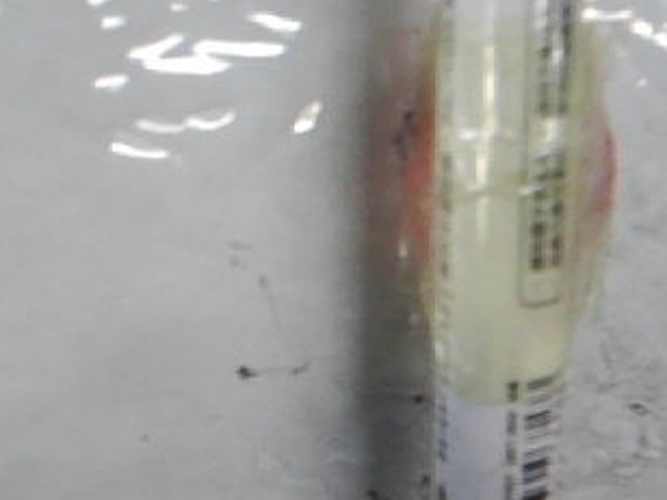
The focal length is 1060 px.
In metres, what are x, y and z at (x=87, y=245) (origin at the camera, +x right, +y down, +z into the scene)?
(-0.026, 0.000, 0.120)

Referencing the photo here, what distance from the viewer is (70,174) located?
11.7 centimetres

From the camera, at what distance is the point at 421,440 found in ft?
0.472

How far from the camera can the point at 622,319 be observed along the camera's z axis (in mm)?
153

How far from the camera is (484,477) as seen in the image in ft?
0.383

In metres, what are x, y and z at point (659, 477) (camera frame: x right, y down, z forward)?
(0.052, 0.036, 0.164)

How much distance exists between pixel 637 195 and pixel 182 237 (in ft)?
0.215

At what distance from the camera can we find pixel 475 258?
0.110m

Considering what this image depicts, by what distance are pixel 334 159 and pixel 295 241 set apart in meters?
0.011

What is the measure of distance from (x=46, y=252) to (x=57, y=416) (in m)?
0.019

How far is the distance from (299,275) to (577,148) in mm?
39

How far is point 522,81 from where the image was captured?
0.104 m

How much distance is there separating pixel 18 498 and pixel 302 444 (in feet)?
0.111

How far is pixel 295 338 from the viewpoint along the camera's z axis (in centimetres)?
13.2

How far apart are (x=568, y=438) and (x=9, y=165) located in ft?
0.284

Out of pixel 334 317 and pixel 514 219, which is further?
pixel 334 317

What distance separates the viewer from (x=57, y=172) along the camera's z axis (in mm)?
117

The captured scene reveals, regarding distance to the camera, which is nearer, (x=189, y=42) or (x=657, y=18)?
(x=189, y=42)

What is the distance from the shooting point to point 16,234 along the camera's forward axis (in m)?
0.116

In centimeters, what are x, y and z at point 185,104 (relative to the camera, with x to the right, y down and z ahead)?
(-1.6, -1.6, 12.0)
